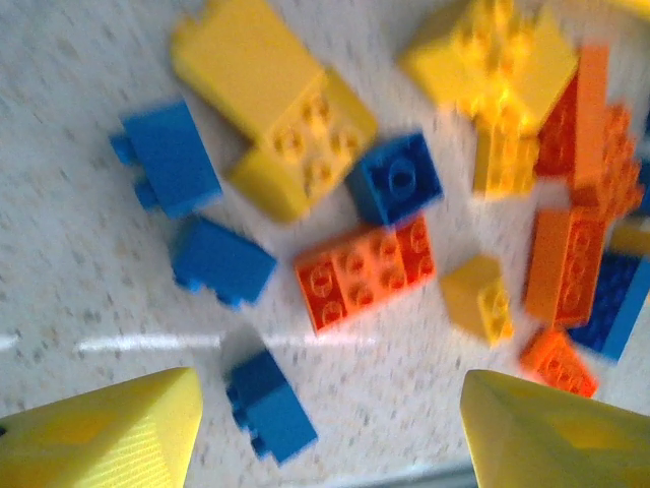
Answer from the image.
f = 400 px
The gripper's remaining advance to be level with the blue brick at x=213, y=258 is 1.8 inches.
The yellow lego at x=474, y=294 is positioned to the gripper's right.
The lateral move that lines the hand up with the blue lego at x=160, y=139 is 2.0 inches to the left.
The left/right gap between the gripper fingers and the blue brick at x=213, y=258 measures 1.5 inches to the left.
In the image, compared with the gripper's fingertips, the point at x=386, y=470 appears lower.
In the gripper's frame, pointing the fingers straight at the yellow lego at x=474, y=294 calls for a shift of 2.6 inches to the right and 1.3 inches down.
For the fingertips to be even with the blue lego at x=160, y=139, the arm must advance 2.0 inches.
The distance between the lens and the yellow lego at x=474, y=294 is 7.3 inches.
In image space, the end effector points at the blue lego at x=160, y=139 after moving up.
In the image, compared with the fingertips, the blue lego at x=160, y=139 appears higher.
